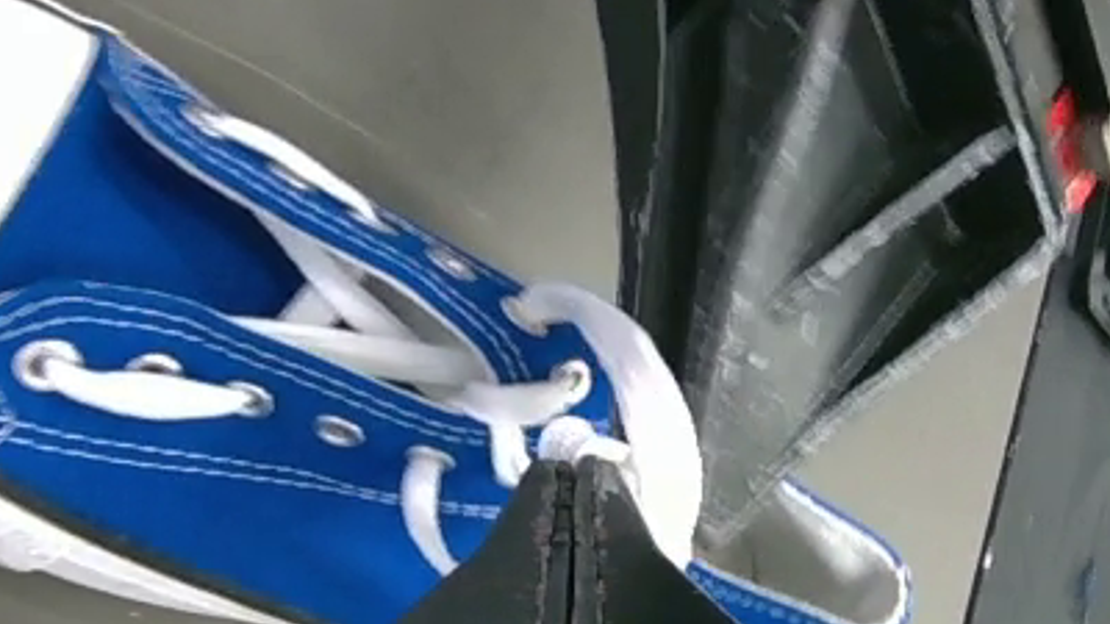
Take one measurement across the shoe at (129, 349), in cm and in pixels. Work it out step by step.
Actual span ≈ 8.7 cm
Edges: (11, 566), (252, 125)
Span in pixels = √((252 − 11)² + (566 − 125)²) = 503 px
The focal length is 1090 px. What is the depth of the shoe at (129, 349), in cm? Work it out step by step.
Depth = focal length × actual span ÷ span in pixels = 1090 × 8.7 ÷ 503 = 18.9 cm
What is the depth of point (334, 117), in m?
0.259
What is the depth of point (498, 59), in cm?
29.1
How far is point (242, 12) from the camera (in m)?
0.248
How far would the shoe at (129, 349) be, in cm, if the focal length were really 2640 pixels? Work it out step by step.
Depth = focal length × actual span ÷ span in pixels = 2640 × 8.7 ÷ 503 = 45.7 cm
